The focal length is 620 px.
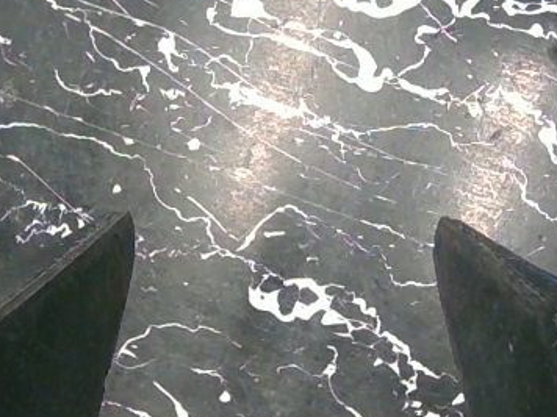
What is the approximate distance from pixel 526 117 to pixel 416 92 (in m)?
0.059

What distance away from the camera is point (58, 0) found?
1.099 feet

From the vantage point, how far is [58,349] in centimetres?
10.6

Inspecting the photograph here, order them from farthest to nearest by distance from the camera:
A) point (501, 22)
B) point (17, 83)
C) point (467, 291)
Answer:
point (17, 83)
point (501, 22)
point (467, 291)

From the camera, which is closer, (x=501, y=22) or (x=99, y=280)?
(x=99, y=280)

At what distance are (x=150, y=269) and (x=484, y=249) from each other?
246 millimetres

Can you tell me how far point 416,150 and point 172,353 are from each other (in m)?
0.170

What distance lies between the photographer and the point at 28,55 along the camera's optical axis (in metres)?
0.338

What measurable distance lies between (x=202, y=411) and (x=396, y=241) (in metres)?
0.138

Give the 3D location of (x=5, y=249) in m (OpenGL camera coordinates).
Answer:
(-0.151, -0.022, -0.343)

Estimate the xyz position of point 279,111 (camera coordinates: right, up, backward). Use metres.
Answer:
(0.001, 0.053, -0.329)

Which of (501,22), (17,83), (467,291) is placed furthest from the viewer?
(17,83)

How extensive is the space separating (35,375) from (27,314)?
0.011 m

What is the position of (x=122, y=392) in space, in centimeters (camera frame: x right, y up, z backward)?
(-8.4, -9.9, -34.1)

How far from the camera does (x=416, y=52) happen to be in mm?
322

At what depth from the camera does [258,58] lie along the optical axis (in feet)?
1.077

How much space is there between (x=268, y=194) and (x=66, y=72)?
5.16 inches

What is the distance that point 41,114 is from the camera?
0.338 meters

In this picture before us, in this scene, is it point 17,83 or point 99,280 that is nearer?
point 99,280

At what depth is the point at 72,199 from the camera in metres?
0.339

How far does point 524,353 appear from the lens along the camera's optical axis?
9.5cm

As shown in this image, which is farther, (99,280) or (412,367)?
(412,367)

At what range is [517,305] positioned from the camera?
9.8 cm
